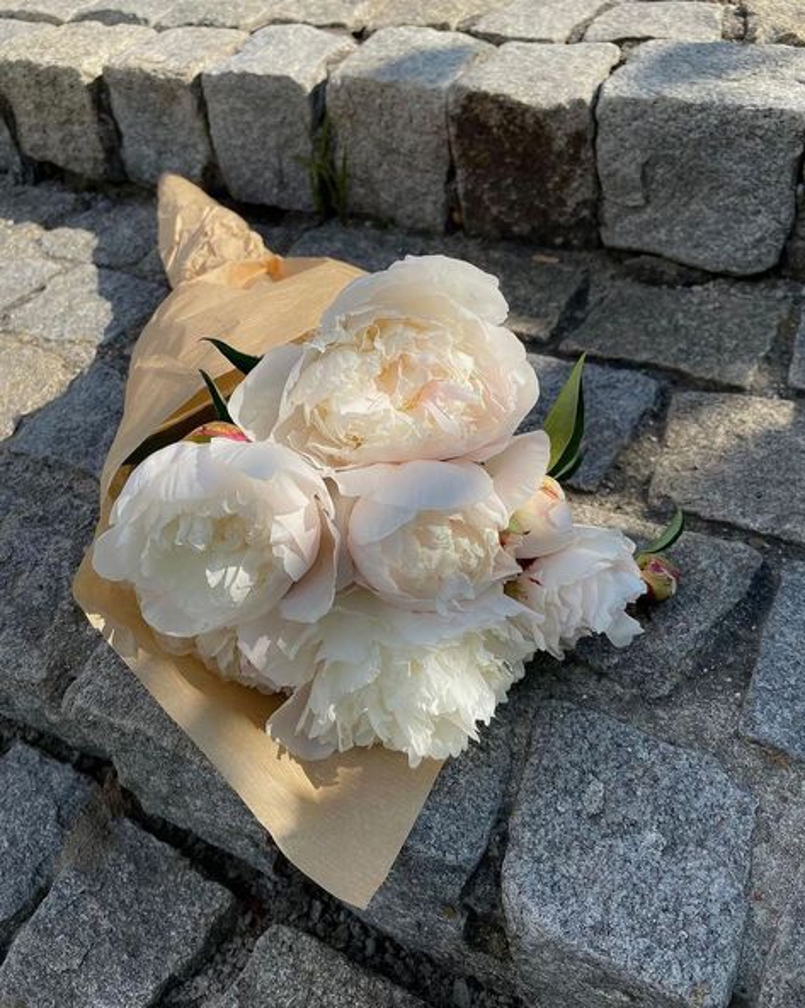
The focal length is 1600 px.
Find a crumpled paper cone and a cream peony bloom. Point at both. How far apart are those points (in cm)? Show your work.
Crumpled paper cone: at (216, 712), depth ≈ 86.7 cm
Cream peony bloom: at (397, 372), depth ≈ 82.7 cm
Offset across the image ≈ 20.6 cm
Depth offset = 86.7 − 82.7 = 4.0 cm
Straight-line distance = √(offset across the image² + depth offset²) = √(20.6² + 4.0²) = 21.0 cm
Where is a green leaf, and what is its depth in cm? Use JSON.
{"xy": [567, 423], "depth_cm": 94.5}
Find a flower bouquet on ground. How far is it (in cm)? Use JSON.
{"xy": [342, 530], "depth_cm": 81.6}
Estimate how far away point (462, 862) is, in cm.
86.8
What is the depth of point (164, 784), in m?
0.960
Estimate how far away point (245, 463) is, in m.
0.784
